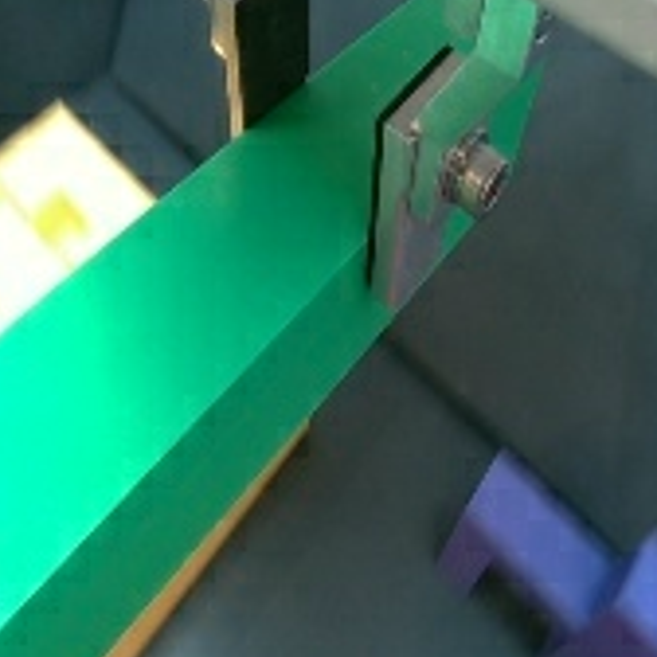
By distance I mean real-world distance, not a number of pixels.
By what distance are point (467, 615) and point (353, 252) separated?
0.813ft

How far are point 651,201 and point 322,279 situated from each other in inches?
10.41

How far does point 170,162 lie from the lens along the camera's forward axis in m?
0.47

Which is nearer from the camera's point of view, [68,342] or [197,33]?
[68,342]

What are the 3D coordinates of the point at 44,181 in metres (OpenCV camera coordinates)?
(-0.179, -0.070, 0.376)

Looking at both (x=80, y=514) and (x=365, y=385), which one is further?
(x=365, y=385)

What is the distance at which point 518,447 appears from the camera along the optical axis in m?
0.37

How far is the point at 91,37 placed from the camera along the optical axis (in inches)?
18.78

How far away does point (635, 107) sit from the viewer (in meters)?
0.33

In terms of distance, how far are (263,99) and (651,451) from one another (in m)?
0.28

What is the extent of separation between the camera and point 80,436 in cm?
11.2

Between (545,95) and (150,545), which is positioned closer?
(150,545)

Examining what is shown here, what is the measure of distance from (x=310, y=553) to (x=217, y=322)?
0.780 feet

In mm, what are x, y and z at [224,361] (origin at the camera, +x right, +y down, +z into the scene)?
(-21, 5, 123)

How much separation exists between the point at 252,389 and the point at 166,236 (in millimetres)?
34

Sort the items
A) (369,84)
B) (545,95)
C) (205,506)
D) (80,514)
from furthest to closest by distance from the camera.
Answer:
(545,95), (369,84), (205,506), (80,514)

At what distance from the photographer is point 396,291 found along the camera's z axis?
0.14 metres

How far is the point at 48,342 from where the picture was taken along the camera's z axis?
0.398ft

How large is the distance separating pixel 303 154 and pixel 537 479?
0.28 metres

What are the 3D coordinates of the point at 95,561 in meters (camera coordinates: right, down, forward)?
(-0.042, 0.032, 0.108)

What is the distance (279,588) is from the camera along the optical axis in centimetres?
33.5

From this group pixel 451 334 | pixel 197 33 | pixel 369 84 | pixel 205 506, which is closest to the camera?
pixel 205 506

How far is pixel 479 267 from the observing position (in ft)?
1.23
